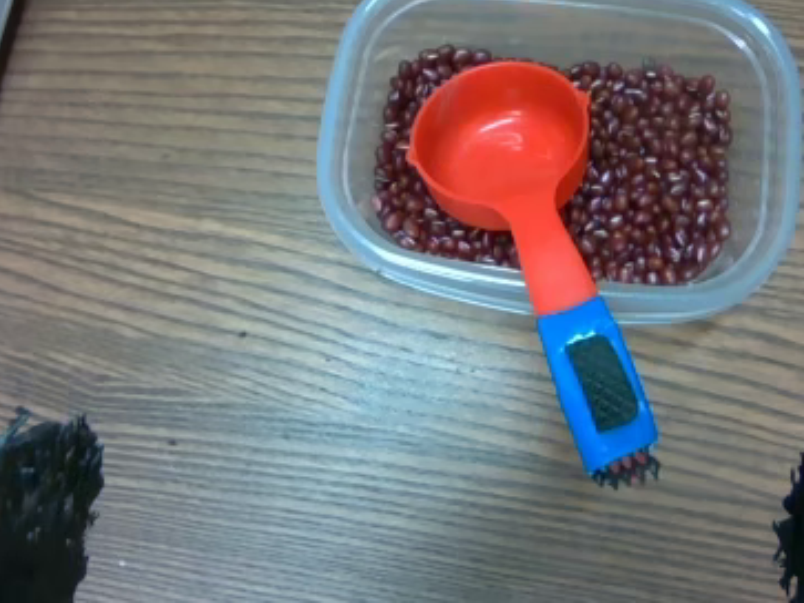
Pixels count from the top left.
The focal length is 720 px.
What is the forward (approach-axis) distance from the jaw tips to the bowl at (554,14)?
20.3 cm
How far is the orange-red scoop at (499,125) beyond where the jaws currently end, along the gripper axis?
19.8 cm
how much do i slide the jaws over and up or down so they're lined up on the bowl at (554,14)
right: 3.7 cm, up: 2.3 cm
